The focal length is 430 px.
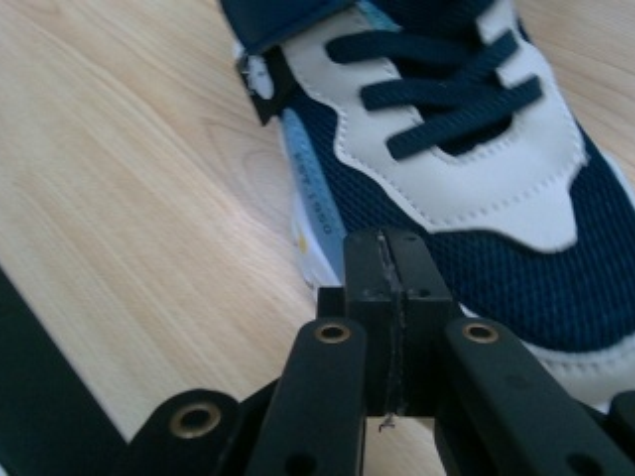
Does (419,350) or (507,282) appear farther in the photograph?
(507,282)

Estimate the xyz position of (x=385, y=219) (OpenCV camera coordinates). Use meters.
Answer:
(0.020, -0.005, 0.122)

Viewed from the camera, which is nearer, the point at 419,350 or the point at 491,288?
the point at 419,350

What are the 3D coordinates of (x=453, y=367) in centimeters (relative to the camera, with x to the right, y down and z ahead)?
(2.1, 2.0, 6.5)

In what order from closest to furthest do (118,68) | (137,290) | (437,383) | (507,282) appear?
(437,383) → (507,282) → (137,290) → (118,68)

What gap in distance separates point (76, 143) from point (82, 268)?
0.224ft

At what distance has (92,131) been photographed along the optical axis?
0.207 metres

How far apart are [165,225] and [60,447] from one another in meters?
0.082

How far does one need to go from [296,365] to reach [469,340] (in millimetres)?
27

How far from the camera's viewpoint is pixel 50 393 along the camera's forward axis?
0.488 feet

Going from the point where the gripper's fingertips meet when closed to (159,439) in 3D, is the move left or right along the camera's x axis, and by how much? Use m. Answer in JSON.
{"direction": "left", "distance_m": 0.034}

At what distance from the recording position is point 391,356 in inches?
3.00

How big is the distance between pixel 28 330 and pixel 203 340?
0.218ft

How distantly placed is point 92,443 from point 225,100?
0.148 metres

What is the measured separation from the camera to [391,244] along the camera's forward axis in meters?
0.093

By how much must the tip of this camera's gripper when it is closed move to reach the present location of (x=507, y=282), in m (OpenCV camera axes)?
(0.036, 0.006, 0.002)

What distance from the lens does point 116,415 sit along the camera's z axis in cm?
14.2

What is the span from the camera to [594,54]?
187 millimetres

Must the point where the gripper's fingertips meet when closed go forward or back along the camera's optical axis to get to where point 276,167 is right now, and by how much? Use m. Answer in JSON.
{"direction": "forward", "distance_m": 0.070}

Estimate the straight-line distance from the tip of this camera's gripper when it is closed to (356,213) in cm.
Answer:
2.2

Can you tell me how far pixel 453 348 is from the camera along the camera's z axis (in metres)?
0.065

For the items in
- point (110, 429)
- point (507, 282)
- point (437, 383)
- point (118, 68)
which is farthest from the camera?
point (118, 68)

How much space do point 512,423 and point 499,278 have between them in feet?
0.234

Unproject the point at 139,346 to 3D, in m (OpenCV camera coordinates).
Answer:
(-0.061, 0.037, 0.152)

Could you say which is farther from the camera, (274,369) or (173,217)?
(173,217)

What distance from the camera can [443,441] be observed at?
70 millimetres

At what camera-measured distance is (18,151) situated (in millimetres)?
208
